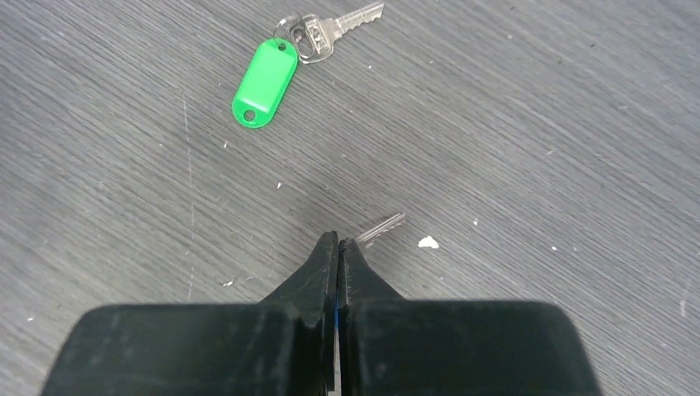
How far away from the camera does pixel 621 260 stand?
190 millimetres

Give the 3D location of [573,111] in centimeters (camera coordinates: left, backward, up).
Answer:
(-12.3, -19.1, 4.9)

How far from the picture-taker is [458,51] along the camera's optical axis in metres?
0.190

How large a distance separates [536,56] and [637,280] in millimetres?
132

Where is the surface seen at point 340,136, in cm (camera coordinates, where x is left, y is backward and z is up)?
(0.3, -18.6, 3.4)

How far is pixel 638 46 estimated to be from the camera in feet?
0.638

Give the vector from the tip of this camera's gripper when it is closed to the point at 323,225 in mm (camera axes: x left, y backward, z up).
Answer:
(8, -35, 6)

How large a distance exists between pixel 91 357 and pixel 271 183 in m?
0.154

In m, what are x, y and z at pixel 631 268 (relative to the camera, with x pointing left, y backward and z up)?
(-0.153, -0.190, -0.036)

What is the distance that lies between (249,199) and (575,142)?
0.578 ft

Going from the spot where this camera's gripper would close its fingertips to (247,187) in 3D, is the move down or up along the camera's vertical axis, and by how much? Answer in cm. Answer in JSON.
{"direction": "up", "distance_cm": 2.6}

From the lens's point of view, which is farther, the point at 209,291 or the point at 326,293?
the point at 209,291

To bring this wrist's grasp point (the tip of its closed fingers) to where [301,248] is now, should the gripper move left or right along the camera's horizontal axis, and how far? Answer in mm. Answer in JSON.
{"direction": "left", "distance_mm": 20}

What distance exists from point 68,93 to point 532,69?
0.244 meters

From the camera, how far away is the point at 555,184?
0.190 m

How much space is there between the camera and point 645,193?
19.1 centimetres

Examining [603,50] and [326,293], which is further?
[603,50]

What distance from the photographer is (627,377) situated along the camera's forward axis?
0.188 meters

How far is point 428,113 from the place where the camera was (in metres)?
0.188

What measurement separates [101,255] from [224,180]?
72 millimetres

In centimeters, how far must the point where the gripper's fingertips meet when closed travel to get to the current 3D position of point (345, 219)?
3.6

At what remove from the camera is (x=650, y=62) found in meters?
0.194

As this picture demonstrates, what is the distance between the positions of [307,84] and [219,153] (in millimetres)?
57

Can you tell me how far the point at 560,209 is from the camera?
0.621ft
